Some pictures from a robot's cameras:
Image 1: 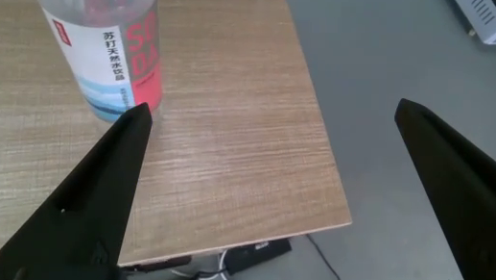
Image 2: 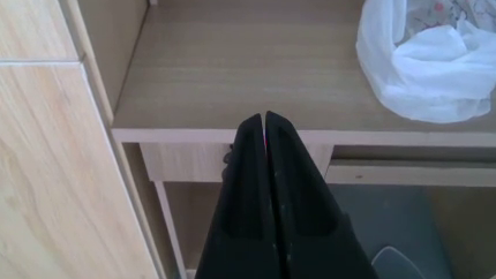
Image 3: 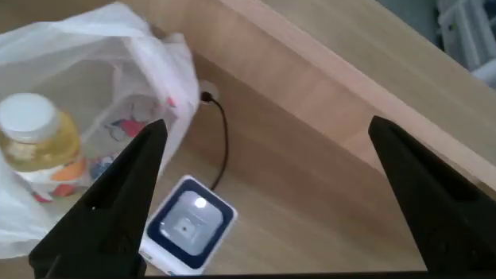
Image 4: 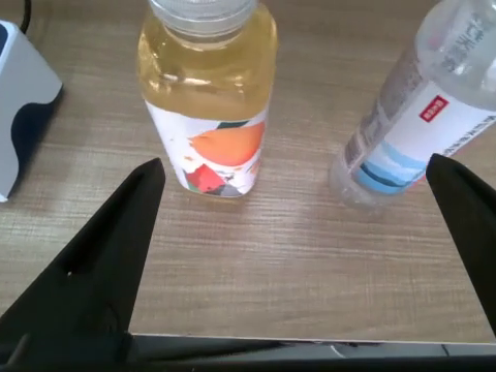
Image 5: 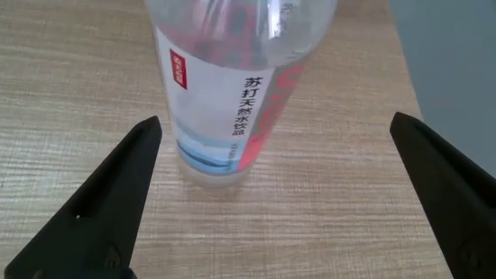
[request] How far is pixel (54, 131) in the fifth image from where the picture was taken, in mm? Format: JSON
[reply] {"answer_mm": 216}
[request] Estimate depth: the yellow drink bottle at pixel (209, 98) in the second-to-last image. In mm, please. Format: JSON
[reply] {"answer_mm": 142}
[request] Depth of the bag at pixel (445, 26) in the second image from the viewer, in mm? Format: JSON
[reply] {"answer_mm": 484}
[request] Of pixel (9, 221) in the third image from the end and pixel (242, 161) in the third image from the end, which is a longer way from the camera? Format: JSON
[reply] {"answer": "pixel (242, 161) in the third image from the end"}
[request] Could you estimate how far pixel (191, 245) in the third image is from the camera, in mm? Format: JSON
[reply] {"answer_mm": 391}
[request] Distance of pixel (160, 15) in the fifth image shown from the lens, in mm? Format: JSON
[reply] {"answer_mm": 82}
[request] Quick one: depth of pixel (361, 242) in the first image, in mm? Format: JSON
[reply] {"answer_mm": 1088}
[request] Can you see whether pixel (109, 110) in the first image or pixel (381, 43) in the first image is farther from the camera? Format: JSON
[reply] {"answer": "pixel (381, 43) in the first image"}
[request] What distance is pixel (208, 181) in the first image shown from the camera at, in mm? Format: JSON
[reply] {"answer_mm": 283}
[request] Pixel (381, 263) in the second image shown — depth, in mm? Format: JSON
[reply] {"answer_mm": 1073}
